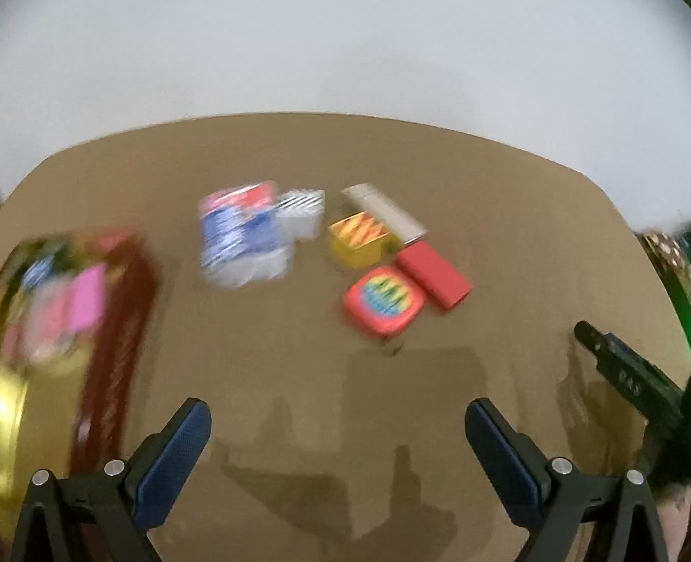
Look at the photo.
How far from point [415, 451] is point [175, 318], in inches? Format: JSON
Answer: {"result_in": 7.7}
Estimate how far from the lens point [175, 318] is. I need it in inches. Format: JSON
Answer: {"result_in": 8.1}
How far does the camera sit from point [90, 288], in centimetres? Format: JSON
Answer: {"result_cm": 18.6}
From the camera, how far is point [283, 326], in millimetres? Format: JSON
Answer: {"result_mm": 210}
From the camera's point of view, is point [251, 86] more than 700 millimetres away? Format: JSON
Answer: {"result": false}
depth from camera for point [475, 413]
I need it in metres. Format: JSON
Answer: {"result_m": 0.093}
